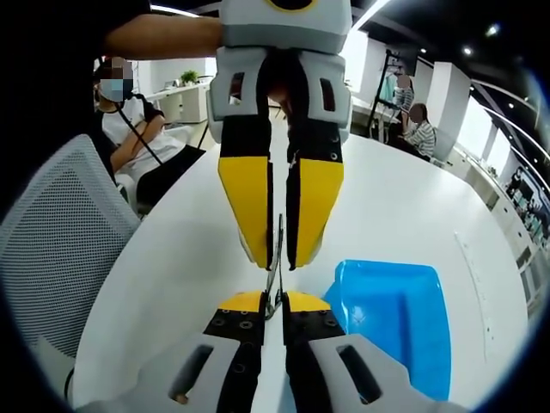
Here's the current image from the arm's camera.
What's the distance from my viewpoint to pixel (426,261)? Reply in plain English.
From where the picture was taken, pixel (426,261) is about 199 millimeters away.

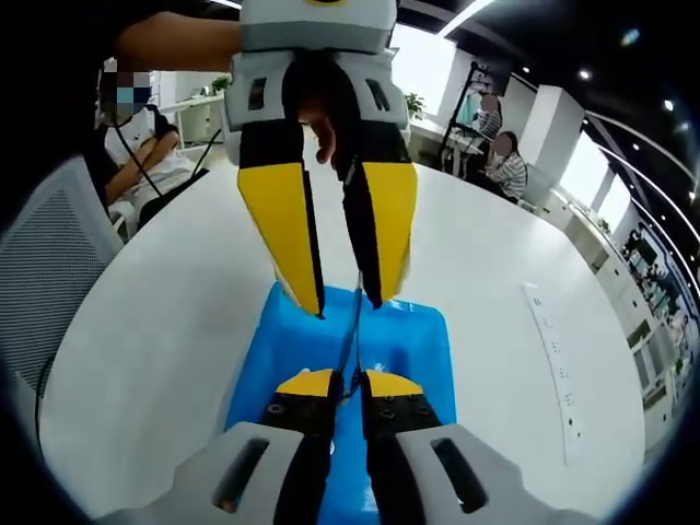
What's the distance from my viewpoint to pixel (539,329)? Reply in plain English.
From where the picture was taken, pixel (539,329) is about 238 millimeters away.

